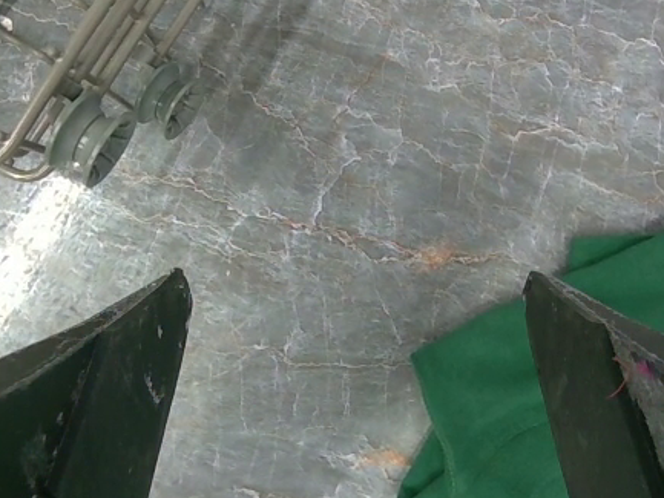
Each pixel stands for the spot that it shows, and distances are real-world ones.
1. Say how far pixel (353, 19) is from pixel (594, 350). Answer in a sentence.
Measured point to point, pixel (353, 19) and pixel (594, 350) are 22.8 centimetres apart.
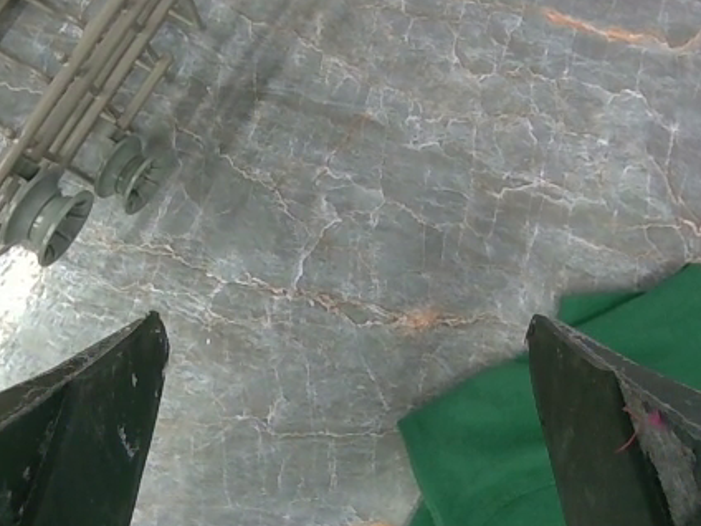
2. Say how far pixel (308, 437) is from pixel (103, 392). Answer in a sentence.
Measured point to point, pixel (308, 437) and pixel (103, 392) are 19.7 centimetres apart.
